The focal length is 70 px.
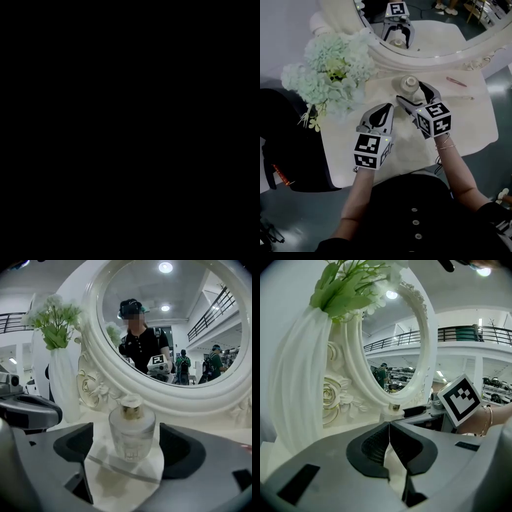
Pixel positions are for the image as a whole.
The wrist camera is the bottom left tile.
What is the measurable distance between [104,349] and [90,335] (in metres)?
0.066

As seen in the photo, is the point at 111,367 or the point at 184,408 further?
the point at 111,367

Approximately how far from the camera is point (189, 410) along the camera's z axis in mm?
106

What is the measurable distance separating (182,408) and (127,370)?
0.417 feet

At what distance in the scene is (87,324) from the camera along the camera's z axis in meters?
0.161

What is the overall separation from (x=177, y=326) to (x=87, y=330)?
517.9cm

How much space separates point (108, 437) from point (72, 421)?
12.7 centimetres

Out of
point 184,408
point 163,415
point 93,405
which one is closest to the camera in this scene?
point 184,408

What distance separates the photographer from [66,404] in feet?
0.553

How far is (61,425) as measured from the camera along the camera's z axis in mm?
162

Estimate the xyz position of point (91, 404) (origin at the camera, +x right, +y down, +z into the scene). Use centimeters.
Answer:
(-11.8, 6.4, 23.5)

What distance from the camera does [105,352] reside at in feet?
0.521

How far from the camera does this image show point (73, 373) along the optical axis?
0.177 metres

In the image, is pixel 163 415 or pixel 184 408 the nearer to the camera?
pixel 184 408

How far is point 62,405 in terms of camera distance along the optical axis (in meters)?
0.164

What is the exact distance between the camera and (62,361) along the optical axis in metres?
0.148

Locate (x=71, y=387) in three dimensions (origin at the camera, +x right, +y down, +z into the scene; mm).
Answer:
(-144, 4, 171)
